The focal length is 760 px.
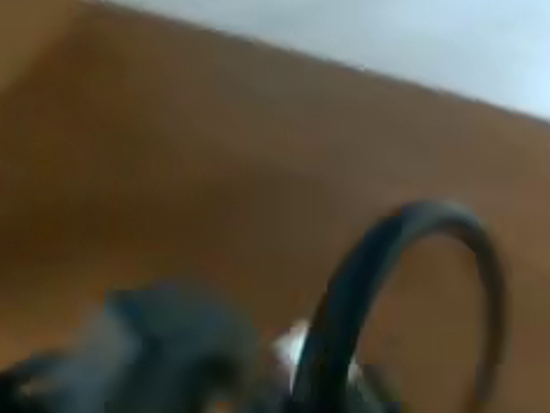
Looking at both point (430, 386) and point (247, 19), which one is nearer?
point (430, 386)

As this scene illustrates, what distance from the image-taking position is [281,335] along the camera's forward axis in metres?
0.68

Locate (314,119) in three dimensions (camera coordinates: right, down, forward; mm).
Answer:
(45, -98, 835)

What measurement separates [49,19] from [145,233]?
0.47m

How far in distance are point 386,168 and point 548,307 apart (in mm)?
221

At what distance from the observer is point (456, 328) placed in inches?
24.52

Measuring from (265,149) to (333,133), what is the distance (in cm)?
7.7

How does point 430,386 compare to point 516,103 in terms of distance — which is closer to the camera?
point 430,386

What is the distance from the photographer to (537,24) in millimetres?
633

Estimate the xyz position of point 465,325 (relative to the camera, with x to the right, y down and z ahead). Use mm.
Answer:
(158, 98, 622)

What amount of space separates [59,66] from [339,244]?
567 mm

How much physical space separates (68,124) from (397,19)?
18.08 inches

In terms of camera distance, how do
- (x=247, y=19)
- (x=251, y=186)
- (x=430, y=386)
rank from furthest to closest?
(x=247, y=19) > (x=251, y=186) > (x=430, y=386)

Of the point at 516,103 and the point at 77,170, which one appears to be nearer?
the point at 516,103

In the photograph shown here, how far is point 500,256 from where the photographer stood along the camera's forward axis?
65.0 centimetres

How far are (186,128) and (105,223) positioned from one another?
5.87 inches

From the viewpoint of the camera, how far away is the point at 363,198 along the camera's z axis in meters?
0.74

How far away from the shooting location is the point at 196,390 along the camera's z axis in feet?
1.07

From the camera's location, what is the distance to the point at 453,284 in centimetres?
65.0

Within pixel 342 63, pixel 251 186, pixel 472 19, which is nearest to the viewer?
pixel 472 19

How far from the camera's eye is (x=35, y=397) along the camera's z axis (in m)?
0.35

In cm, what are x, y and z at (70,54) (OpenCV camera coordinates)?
(-29.1, -21.9, 108.5)

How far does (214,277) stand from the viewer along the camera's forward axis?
2.435 ft
